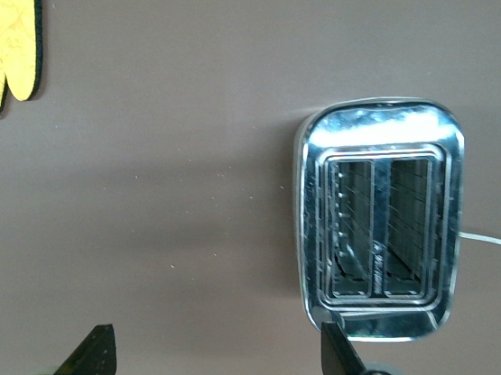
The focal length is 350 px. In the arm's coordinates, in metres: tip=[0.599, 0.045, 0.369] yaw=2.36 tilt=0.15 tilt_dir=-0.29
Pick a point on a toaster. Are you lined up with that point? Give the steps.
Toaster: pixel (379, 229)
Going straight down, the gripper lands at: (264, 196)
Error right in the image ≈ 0.124 m
Error up in the image ≈ -0.003 m
Image right, in the arm's axes = (cos(yaw), sin(yaw)) = (cos(2.36), sin(2.36)) = (-0.710, 0.704)
Image up, in the arm's axes = (-sin(yaw), cos(yaw)) = (-0.704, -0.710)
Move = error right × image right + error up × image up = 0.124 × (-0.710, 0.704) + (-0.003) × (-0.704, -0.710) = (-0.086, 0.089) m
Target = tip + move = (0.599, 0.045) + (-0.086, 0.089) = (0.513, 0.134) m
Length of the move = √((-0.086)² + 0.089²) = 0.124 m
Lined up (within 0.02 m)? 0.124 ≥ 0.02, so no
